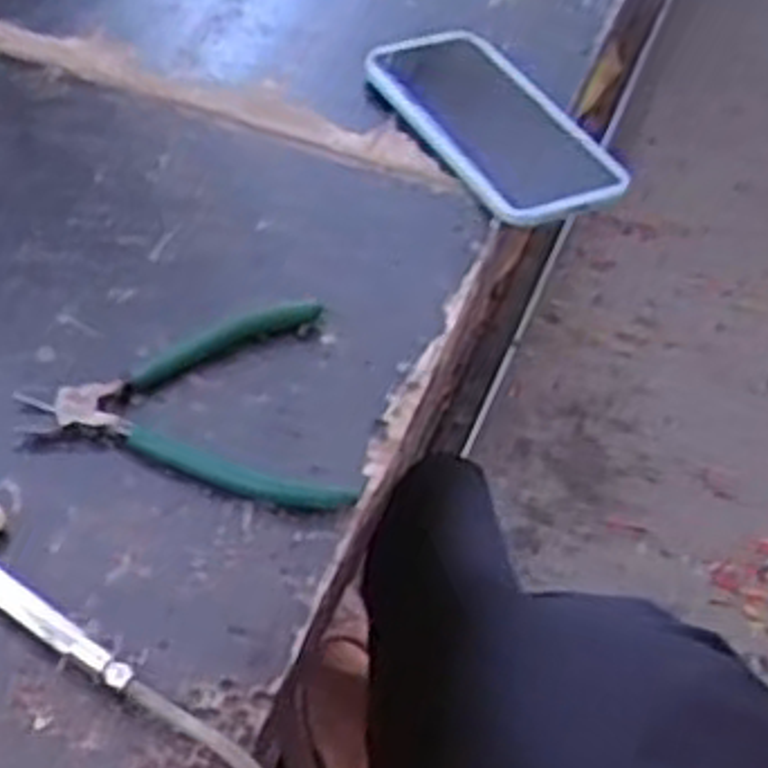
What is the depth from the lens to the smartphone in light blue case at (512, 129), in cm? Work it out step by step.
Edges: (395, 42), (580, 212)
Physical size parallel to the image plane ≈ 14.3 cm
Size in the image = √((580 - 395)² + (212 - 42)²) = 251 px
Focal length ≈ 1270 px
Depth = focal length · physical size / size in the image = 1270 · 14.3 / 251 = 72.4 cm
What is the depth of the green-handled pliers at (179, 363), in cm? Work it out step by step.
Edges: (16, 397), (357, 496)
Physical size parallel to the image plane ≈ 16.4 cm
Size in the image = √((357 - 16)² + (496 - 397)²) = 355 px
Depth = focal length · physical size / size in the image = 1270 · 16.4 / 355 = 58.7 cm
